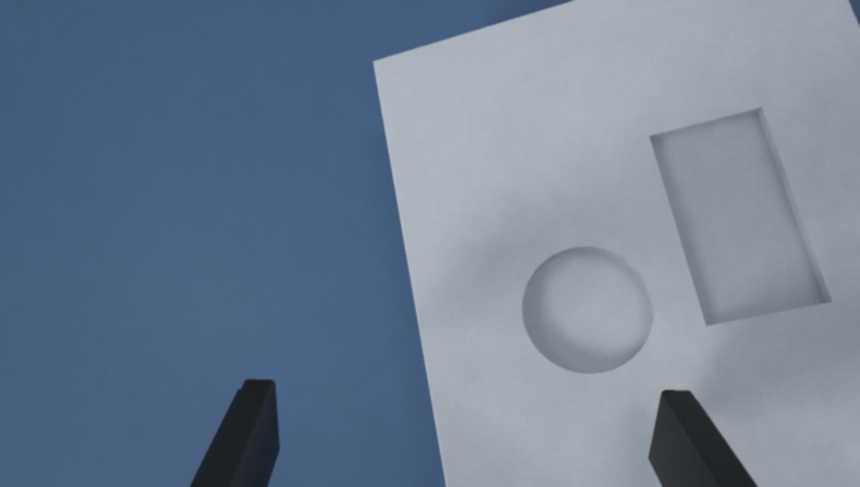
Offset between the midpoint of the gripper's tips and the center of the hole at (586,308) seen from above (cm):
3.3
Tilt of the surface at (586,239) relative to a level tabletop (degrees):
0
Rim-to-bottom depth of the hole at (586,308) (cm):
0.5
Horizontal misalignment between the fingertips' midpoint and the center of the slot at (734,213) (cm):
7.0
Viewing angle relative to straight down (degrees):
19
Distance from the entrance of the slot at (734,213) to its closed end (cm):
0.3
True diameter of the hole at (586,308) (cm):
2.8
